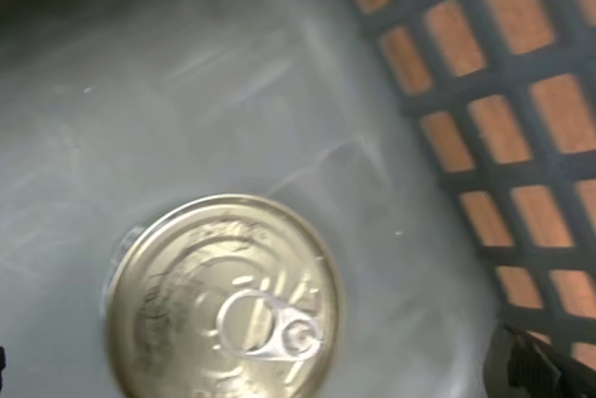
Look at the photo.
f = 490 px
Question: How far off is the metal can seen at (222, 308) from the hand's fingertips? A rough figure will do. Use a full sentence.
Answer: From the fingertips, the distance to the metal can seen at (222, 308) comes to 3 inches.

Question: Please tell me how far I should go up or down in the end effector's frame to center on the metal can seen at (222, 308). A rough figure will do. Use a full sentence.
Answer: The TCP, moving up or down in the gripper frame to center on the metal can seen at (222, 308), needs to go 2 inches down.

